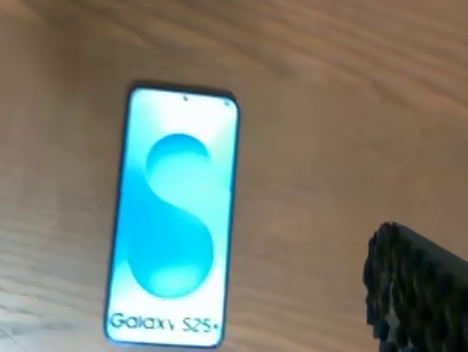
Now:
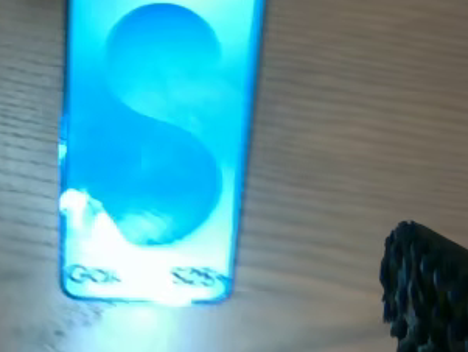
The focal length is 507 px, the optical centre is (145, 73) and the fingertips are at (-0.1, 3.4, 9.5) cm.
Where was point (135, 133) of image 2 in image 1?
[163, 215]
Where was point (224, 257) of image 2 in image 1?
[218, 310]
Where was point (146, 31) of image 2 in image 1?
[171, 150]
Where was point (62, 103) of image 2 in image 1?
[117, 193]
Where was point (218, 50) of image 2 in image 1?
[211, 164]
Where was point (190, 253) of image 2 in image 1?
[196, 305]
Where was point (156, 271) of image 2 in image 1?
[172, 320]
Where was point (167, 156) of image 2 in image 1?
[182, 232]
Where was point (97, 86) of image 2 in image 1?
[140, 183]
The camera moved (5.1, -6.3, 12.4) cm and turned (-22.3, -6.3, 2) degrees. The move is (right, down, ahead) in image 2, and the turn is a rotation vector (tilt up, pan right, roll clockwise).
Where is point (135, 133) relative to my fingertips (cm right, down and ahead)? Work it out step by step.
Match in image 1: (163, 215)
Lens distortion: small
With the camera's turn undone = (163, 215) rotated by (22.3, 6.3, -2) degrees = (220, 12)
Shift in y = 12 − 133 = -121 px
Pixels from centre = 12 − 73 = -61 px
Depth = (focal length × move down − pixels from centre × move ahead) / shift = (507 × (-6.3) − (-61) × 12.4) / (-121) = (-3194.1 − (-756.4)) / (-121) = -2437.7 / (-121) = 20.1 cm
Right of the camera = (x − centre x) × depth / focal length = (135 − 145) × 20.1 / 507 = -0.4 cm
Down from the camera = (y − centre y) × depth / focal length = (133 − 73) × 20.1 / 507 = 2.4 cm
Offset = (right, down, depth) − fingertips = (-0.4, 2.4, 20.1) − (-0.1, 3.4, 9.5) = (-0.3, -1.0, 10.6) cm
Would closing now pinch that exact spot? no
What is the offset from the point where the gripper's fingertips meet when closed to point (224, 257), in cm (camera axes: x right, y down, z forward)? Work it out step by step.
Match in image 1: (218, 310)
Lens distortion: small
With the camera's turn undone = (218, 310) rotated by (22.3, 6.3, -2) degrees = (271, 96)
Shift in y = 96 − 257 = -161 px
Pixels from centre = 96 − 73 = 23 px
Depth = (focal length × move down − pixels from centre × move ahead) / shift = (507 × (-6.3) − 23 × 12.4) / (-161) = (-3194.1 − 285.2) / (-161) = -3479.3 / (-161) = 21.6 cm
Right of the camera = (x − centre x) × depth / focal length = (224 − 145) × 21.6 / 507 = 3.4 cm
Down from the camera = (y − centre y) × depth / focal length = (257 − 73) × 21.6 / 507 = 7.8 cm
Offset = (right, down, depth) − fingertips = (3.4, 7.8, 21.6) − (-0.1, 3.4, 9.5) = (3.5, 4.4, 12.1) cm
Would closing now pinch that exact spot? no
